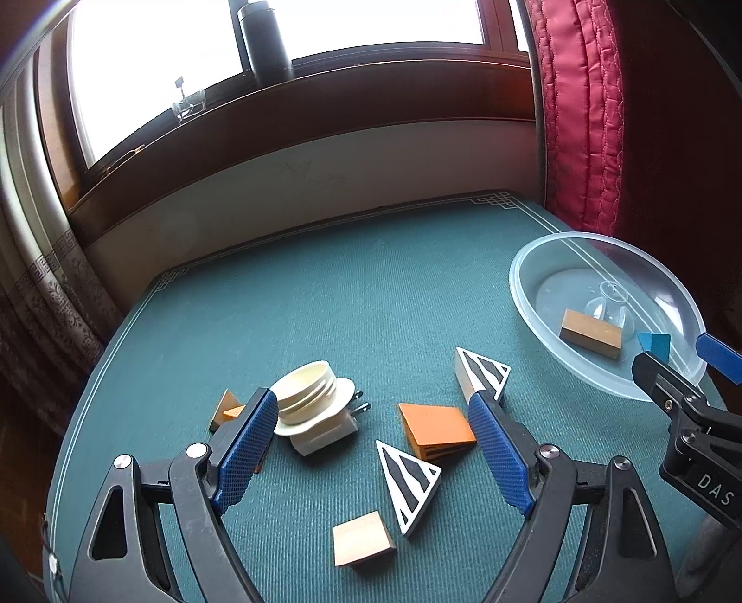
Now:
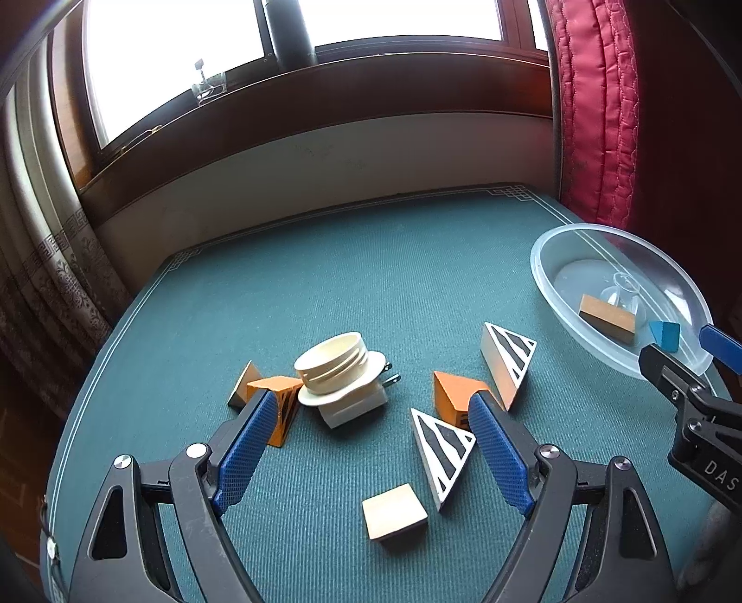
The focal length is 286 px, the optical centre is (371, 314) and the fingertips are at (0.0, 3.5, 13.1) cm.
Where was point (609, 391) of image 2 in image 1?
[591, 412]
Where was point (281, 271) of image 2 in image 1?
[262, 292]
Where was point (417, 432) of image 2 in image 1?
[382, 464]
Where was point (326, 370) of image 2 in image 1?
[295, 401]
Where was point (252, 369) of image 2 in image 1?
[230, 397]
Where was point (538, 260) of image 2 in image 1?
[517, 276]
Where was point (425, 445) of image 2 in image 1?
[388, 478]
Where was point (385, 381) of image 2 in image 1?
[355, 410]
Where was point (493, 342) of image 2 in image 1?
[464, 368]
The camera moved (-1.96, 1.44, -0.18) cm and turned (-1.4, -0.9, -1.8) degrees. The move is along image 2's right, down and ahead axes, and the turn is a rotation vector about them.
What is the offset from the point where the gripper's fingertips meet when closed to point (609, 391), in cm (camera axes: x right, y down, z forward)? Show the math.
In image 1: (591, 412)
Lens distortion: too large to triangulate
Depth ≈ 15.5 cm
Right of the camera ≈ 18.1 cm
Down from the camera ≈ 5.9 cm
From the fingertips = (right, down, depth) - fingertips = (18.1, 5.9, 15.5) - (0.0, 3.5, 13.1) = (18.1, 2.4, 2.4) cm
Between the fingers? no
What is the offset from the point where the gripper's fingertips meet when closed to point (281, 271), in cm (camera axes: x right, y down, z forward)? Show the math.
In image 1: (262, 292)
Lens distortion: too large to triangulate
Depth ≈ 35.5 cm
Right of the camera ≈ -11.6 cm
Down from the camera ≈ -5.6 cm
From the fingertips = (right, down, depth) - fingertips = (-11.6, -5.6, 35.5) - (0.0, 3.5, 13.1) = (-11.6, -9.1, 22.4) cm
Between the fingers? no
